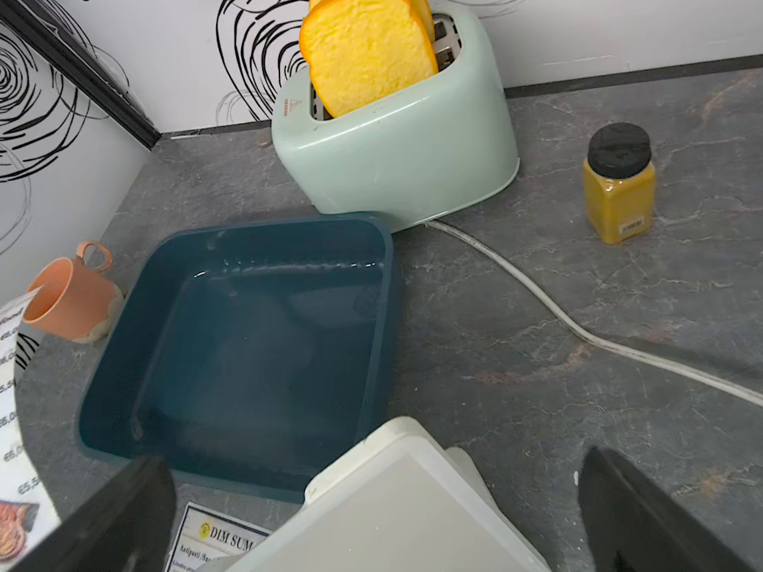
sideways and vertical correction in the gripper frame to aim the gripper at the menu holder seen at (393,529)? Go 0.8 cm to the right and 13.7 cm down.
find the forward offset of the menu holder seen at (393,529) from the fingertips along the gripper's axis Estimated 7.1 cm.
